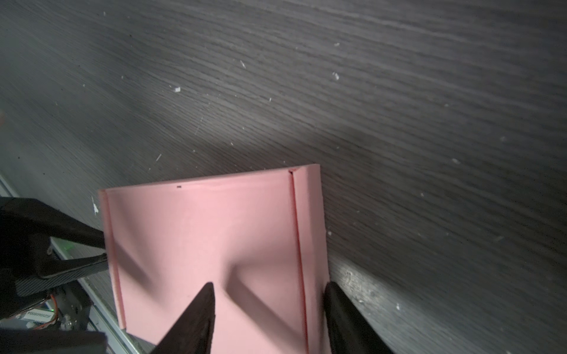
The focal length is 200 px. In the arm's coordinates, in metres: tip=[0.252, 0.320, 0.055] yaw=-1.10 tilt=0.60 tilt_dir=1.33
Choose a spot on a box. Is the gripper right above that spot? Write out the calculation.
Box: pixel (199, 239)
Spot straight below the gripper: (268, 291)
Offset right in the image ≈ -0.040 m
Offset up in the image ≈ 0.019 m
Image right, in the arm's axes = (cos(yaw), sin(yaw)) = (cos(-1.10), sin(-1.10)) = (0.454, -0.891)
Image up, in the arm's axes = (-sin(yaw), cos(yaw)) = (0.891, 0.454)
Move = offset right × image right + offset up × image up = -0.040 × (0.454, -0.891) + 0.019 × (0.891, 0.454) = (-0.001, 0.044) m
Goal = tip + move = (0.252, 0.320) + (-0.001, 0.044) = (0.251, 0.364) m
Distance to move = √((-0.001)² + 0.044²) = 0.044 m
Lined up (within 0.02 m)? 0.044 ≥ 0.02, so no
